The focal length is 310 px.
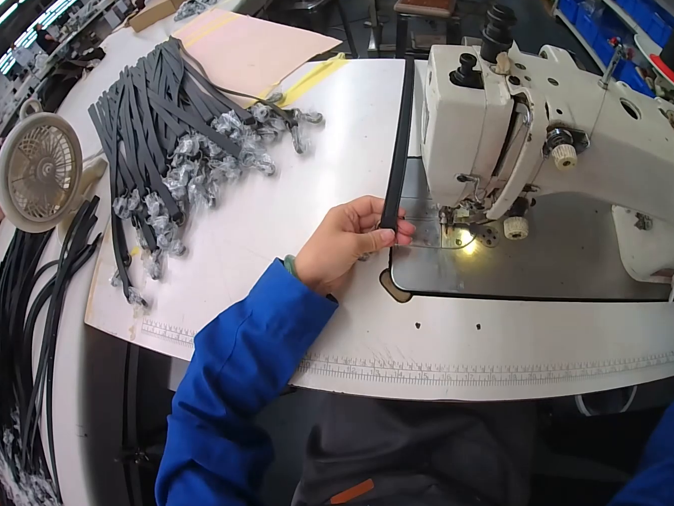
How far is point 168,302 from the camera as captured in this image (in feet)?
1.232

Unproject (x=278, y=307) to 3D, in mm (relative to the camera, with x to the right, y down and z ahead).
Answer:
(-55, 51, 281)

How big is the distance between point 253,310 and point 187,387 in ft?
0.358

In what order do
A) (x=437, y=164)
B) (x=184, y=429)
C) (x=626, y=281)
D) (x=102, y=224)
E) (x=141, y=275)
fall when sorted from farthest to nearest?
1. (x=102, y=224)
2. (x=141, y=275)
3. (x=626, y=281)
4. (x=184, y=429)
5. (x=437, y=164)

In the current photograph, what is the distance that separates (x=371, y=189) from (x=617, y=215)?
0.365 metres

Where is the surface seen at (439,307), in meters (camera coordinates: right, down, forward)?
(0.111, 0.060, 0.318)

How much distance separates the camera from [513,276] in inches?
12.22

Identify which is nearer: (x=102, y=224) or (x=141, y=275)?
(x=141, y=275)

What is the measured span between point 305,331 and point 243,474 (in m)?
0.156

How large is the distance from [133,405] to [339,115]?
2.305 ft

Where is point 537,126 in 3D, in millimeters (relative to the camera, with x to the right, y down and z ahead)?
(90, -58, 110)

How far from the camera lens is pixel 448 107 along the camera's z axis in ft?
0.496

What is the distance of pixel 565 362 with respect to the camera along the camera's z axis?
0.264 metres

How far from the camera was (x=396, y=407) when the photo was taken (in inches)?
14.46

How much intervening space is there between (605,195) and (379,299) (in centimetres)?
24.8

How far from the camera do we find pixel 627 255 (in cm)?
27.1

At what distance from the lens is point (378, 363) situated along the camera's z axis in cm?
30.8

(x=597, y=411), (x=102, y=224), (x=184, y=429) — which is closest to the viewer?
(x=184, y=429)

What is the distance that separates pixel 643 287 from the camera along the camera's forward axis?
0.262m

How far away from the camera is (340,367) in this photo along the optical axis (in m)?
0.313

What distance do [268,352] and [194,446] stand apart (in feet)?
0.397

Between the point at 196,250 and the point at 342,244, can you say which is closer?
the point at 342,244

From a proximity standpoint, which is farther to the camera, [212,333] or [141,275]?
[141,275]
